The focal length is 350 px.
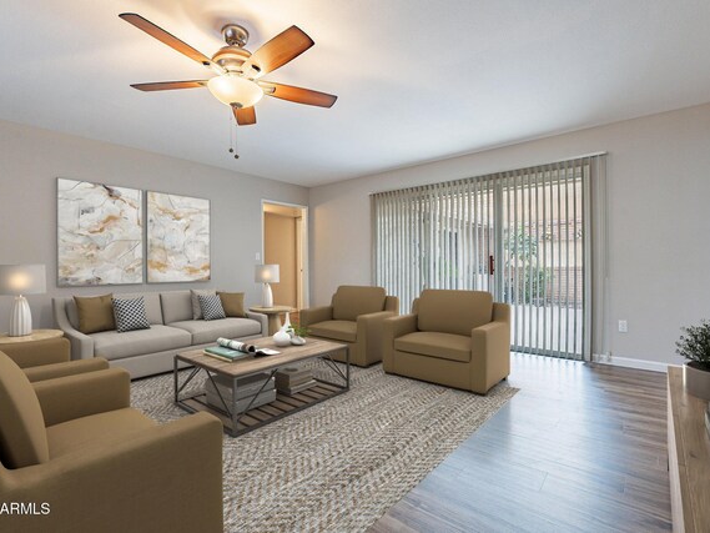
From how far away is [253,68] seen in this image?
227cm

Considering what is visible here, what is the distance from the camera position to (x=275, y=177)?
6077mm

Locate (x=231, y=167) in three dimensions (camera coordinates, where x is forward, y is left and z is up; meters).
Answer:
(5.43, 1.88, 1.50)

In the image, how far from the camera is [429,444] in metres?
2.20

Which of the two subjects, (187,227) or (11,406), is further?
(187,227)

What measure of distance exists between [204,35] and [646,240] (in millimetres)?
4400

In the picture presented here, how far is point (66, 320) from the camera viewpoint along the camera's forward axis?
367 centimetres

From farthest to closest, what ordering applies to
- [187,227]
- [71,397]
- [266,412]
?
1. [187,227]
2. [266,412]
3. [71,397]

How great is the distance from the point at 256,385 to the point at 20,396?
5.73 ft

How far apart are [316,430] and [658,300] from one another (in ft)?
11.9

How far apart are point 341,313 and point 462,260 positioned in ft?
5.97

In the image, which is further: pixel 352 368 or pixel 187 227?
pixel 187 227

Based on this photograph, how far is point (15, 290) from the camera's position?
119 inches

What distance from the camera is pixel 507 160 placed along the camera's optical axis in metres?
4.48

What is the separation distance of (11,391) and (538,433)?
8.75ft

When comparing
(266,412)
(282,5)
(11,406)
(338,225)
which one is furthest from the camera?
(338,225)

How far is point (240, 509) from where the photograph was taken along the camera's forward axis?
5.36ft

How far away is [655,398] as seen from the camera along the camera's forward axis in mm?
2857

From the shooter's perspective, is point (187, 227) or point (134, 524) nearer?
point (134, 524)

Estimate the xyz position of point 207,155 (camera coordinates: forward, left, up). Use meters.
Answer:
(4.79, 1.98, 1.49)

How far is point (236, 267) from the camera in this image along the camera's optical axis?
5.59m

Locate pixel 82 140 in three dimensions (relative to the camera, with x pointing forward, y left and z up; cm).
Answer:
(411, 313, 145)

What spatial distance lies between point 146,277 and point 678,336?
6.02m
